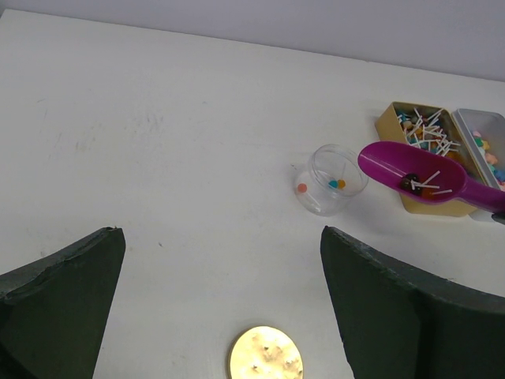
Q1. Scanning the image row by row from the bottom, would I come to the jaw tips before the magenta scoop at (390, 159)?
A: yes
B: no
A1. A

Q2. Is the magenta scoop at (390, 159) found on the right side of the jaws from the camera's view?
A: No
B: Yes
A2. B

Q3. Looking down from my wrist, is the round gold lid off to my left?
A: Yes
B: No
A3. B

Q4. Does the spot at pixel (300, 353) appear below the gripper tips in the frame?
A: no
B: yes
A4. B

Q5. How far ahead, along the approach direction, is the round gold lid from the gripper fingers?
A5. 1.7 cm

